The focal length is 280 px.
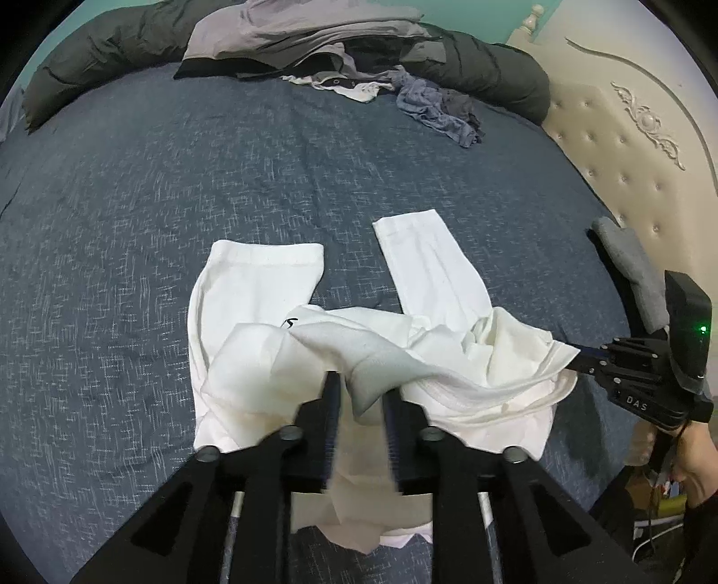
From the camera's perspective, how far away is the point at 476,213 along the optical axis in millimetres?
378

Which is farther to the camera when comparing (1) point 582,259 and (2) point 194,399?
(1) point 582,259

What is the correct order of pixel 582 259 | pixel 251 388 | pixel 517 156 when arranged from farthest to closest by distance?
pixel 517 156 → pixel 582 259 → pixel 251 388

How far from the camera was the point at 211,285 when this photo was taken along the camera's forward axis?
21.1cm

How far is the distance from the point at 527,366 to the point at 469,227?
0.226 meters

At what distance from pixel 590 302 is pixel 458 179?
1.118 ft

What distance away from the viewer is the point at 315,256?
249mm

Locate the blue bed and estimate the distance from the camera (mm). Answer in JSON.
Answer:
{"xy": [180, 188], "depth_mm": 242}

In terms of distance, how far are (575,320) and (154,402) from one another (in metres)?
0.561

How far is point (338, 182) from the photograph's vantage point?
0.313m

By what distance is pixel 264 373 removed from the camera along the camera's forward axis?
0.510 feet

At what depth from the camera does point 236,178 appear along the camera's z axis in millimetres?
270

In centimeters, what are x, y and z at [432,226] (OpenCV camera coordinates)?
(9.0, -10.0, 32.8)

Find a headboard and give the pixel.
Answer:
[628, 134]

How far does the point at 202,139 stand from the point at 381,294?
0.321m

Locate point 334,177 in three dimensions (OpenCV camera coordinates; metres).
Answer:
(-0.032, -0.158, 0.314)

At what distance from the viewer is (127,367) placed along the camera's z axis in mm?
165

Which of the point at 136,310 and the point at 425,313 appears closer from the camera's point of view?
the point at 136,310

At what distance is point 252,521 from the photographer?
1.69 inches
